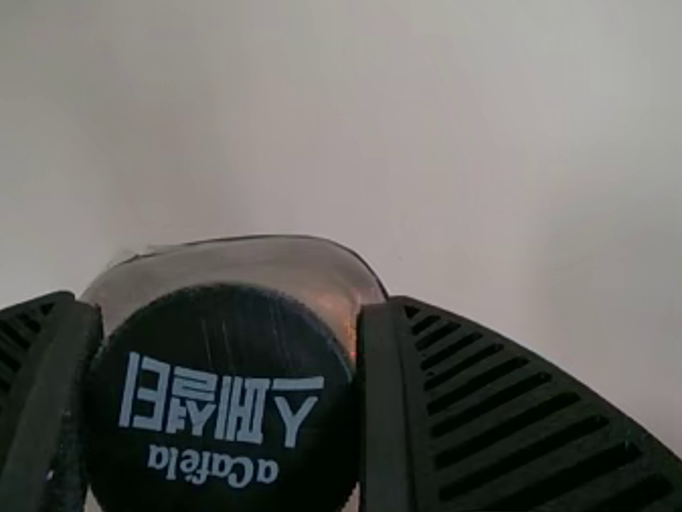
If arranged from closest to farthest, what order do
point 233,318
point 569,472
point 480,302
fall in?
1. point 569,472
2. point 233,318
3. point 480,302

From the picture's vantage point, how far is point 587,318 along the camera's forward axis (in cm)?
30.6

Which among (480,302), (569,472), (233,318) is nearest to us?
(569,472)

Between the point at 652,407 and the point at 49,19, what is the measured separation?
0.291 meters

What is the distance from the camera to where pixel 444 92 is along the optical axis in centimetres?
32.4

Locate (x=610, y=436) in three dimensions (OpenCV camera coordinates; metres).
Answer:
(0.030, 0.020, 0.091)

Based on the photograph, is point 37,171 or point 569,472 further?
point 37,171

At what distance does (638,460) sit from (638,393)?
22.7 centimetres

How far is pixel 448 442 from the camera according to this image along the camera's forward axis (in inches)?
3.61

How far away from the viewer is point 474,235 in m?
0.313

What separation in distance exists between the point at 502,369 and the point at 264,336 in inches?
1.27

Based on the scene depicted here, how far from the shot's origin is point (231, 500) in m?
0.105

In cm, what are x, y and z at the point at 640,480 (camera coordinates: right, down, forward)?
(3.1, 2.4, 8.5)

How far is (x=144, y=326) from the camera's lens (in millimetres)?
108

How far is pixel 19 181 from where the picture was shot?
12.59 inches

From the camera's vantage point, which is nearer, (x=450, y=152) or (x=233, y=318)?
(x=233, y=318)

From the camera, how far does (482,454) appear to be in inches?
3.54

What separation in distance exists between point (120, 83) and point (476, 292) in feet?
0.558

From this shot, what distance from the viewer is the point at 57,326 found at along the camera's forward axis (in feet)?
0.366

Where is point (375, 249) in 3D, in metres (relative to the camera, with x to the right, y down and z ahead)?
(0.013, -0.002, 0.312)

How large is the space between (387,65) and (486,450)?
0.257 m

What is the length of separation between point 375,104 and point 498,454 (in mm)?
249

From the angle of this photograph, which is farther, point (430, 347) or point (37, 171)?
point (37, 171)
